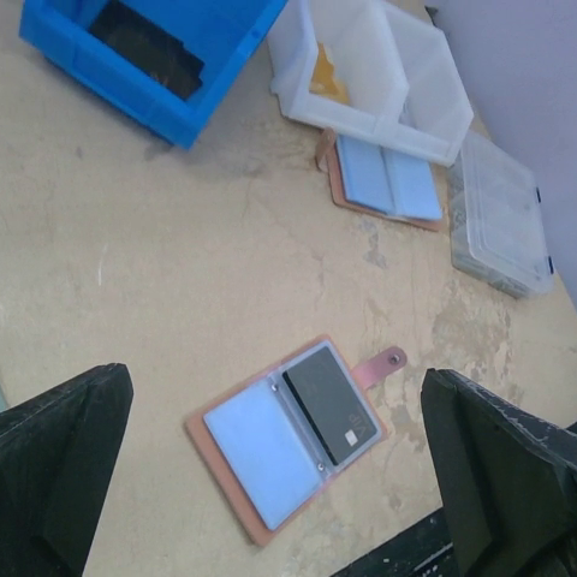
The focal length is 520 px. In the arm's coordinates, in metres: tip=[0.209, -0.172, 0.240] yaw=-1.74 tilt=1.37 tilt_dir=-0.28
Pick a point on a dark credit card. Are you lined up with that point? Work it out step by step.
Dark credit card: pixel (331, 405)
Where the gripper would land if it went straight down: (97, 484)
Offset right in the picture ≈ 0.170 m
Offset up in the picture ≈ 0.074 m
Picture right, in the arm's axes = (cos(yaw), sin(yaw)) = (cos(-1.74), sin(-1.74)) = (-0.168, -0.986)
Picture up, in the arm's axes = (-sin(yaw), cos(yaw)) = (0.986, -0.168)
Move = offset right × picture right + offset up × picture up = 0.170 × (-0.168, -0.986) + 0.074 × (0.986, -0.168) = (0.044, -0.180) m
Target = tip + move = (0.209, -0.172) + (0.044, -0.180) = (0.253, -0.352) m
Length of the move = √(0.044² + (-0.180)²) = 0.185 m
Lined up (within 0.02 m)? 0.185 ≥ 0.02, so no
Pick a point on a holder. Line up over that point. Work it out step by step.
Holder: pixel (254, 462)
Where the gripper would land if it went straight down: (97, 484)
Offset right in the picture ≈ 0.106 m
Offset up in the picture ≈ 0.023 m
Picture right, in the arm's axes = (cos(yaw), sin(yaw)) = (cos(-1.74), sin(-1.74)) = (-0.168, -0.986)
Picture up, in the arm's axes = (-sin(yaw), cos(yaw)) = (0.986, -0.168)
Move = offset right × picture right + offset up × picture up = 0.106 × (-0.168, -0.986) + 0.023 × (0.986, -0.168) = (0.005, -0.108) m
Target = tip + move = (0.209, -0.172) + (0.005, -0.108) = (0.214, -0.280) m
Length of the move = √(0.005² + (-0.108)²) = 0.108 m
Lined up already (within 0.02 m)? 0.108 ≥ 0.02, so no
